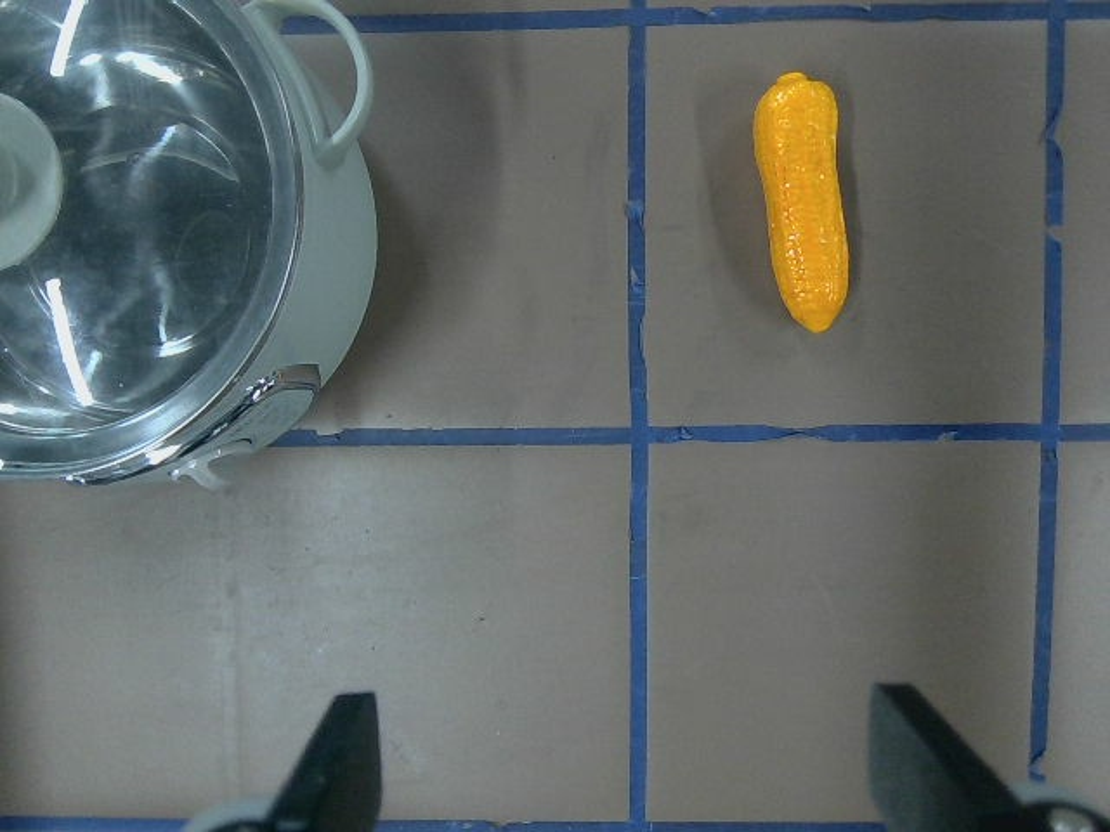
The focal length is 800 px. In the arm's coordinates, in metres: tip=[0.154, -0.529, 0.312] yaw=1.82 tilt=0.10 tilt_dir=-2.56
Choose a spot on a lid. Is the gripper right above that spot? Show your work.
Lid: at (198, 241)
Spot straight below the gripper: (600, 516)
Gap right in the picture ≈ -0.177 m
Gap up in the picture ≈ 0.139 m
Picture right, in the arm's axes = (cos(yaw), sin(yaw)) = (cos(1.82), sin(1.82)) = (-0.247, 0.969)
Picture up, in the arm's axes = (-sin(yaw), cos(yaw)) = (-0.969, -0.247)
Move = gap right × picture right + gap up × picture up = -0.177 × (-0.247, 0.969) + 0.139 × (-0.969, -0.247) = (-0.091, -0.206) m
New position = tip + move = (0.154, -0.529) + (-0.091, -0.206) = (0.063, -0.735) m
Length of the move = √((-0.091)² + (-0.206)²) = 0.225 m
Lined up (within 0.02 m)? 0.225 ≥ 0.02, so no
